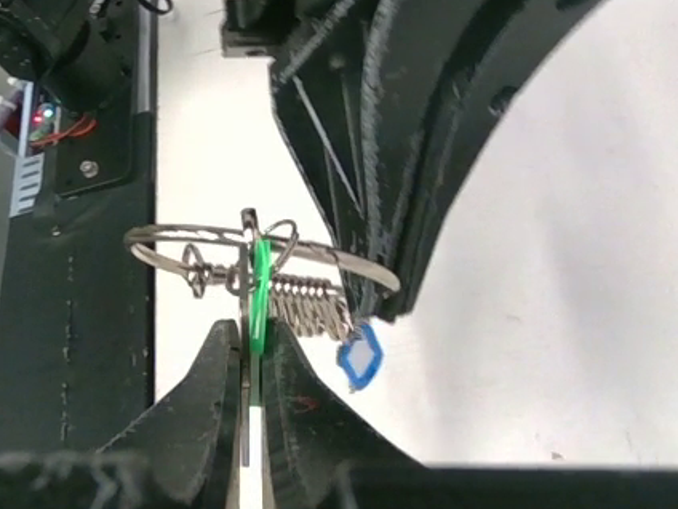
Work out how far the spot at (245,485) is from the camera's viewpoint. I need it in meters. 0.089 m
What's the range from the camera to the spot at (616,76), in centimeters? 45.6 cm
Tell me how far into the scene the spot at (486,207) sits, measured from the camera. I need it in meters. 0.440 m
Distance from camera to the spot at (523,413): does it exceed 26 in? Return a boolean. false
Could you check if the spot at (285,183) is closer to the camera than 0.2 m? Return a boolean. false
